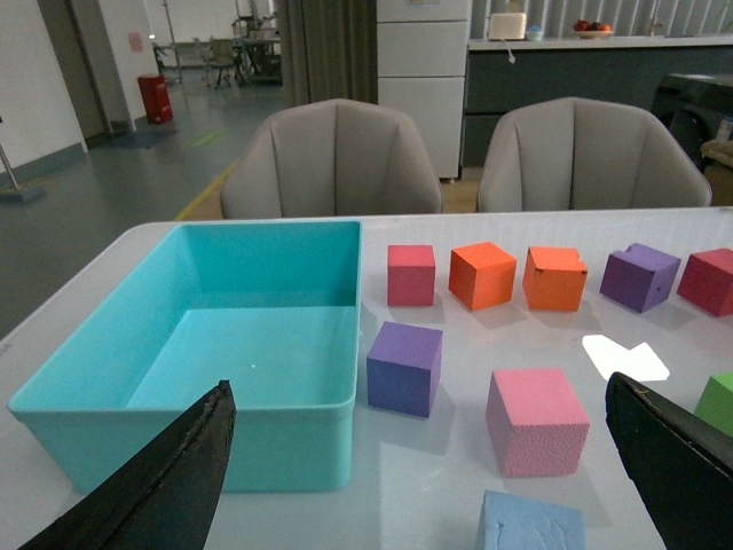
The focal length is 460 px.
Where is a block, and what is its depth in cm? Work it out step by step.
Location: (538, 423)
Endpoints: (537, 368), (537, 476)
Apparent size = 476 - 368 = 108 px
Physical size ≈ 8.5 cm
Depth = focal length * physical size / apparent size = 460 * 8.5 / 108 = 36.2 cm
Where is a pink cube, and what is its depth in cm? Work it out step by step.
Location: (410, 262)
Endpoints: (411, 245), (411, 305)
Apparent size = 305 - 245 = 60 px
Physical size ≈ 7.7 cm
Depth = focal length * physical size / apparent size = 460 * 7.7 / 60 = 59.0 cm
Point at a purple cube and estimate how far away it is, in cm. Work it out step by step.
Location: (639, 274)
Endpoints: (606, 266), (670, 289)
Apparent size = sqrt((670 - 606)^2 + (289 - 266)^2) = 68 px
Physical size ≈ 8.0 cm
Depth = focal length * physical size / apparent size = 460 * 8.0 / 68 = 54.1 cm
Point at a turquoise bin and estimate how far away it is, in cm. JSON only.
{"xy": [245, 304], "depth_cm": 60.2}
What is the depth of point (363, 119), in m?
1.016
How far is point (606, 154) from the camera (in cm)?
99.4
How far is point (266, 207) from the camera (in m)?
1.018
